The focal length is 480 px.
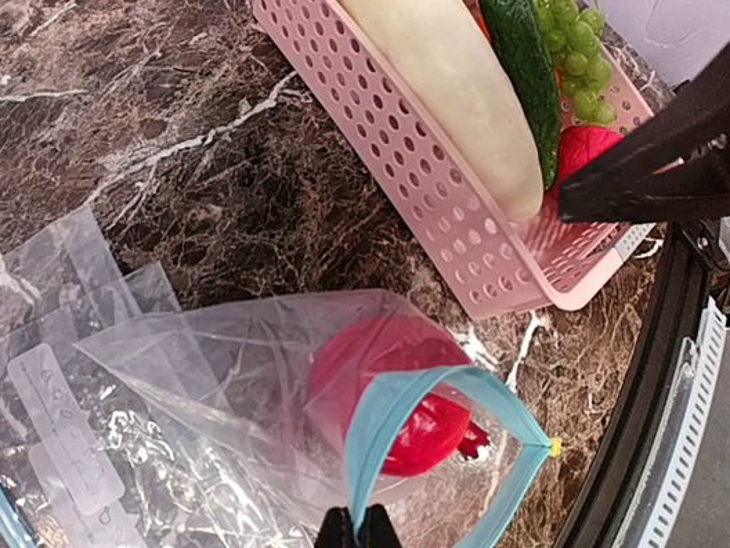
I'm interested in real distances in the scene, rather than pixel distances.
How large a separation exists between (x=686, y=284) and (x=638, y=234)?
0.21m

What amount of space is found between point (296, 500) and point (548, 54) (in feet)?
0.98

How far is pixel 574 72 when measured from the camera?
0.30m

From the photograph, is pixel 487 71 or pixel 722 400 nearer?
pixel 487 71

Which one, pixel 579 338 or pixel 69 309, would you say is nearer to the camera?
pixel 69 309

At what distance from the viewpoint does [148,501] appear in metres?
0.20

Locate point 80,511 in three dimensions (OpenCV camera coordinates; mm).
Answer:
(-138, 117, 184)

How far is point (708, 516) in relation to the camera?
322 millimetres

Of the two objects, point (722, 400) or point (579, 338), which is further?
point (722, 400)

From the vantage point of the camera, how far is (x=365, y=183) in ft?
0.96

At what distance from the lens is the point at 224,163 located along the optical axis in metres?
0.27

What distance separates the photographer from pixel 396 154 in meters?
0.26

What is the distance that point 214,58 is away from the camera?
0.28 m

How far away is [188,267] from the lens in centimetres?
24.2

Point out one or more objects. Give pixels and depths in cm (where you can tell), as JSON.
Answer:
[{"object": "zipper", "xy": [508, 407]}, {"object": "basket", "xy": [372, 119], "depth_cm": 26.4}, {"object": "cucumber", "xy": [524, 43], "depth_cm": 25.3}, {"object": "zip-top bag", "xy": [220, 354], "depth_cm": 23.4}]

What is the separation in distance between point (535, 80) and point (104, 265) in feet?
0.90

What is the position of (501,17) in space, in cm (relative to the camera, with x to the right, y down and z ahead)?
(8.2, -15.1, 24.5)

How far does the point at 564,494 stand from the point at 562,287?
0.505 ft
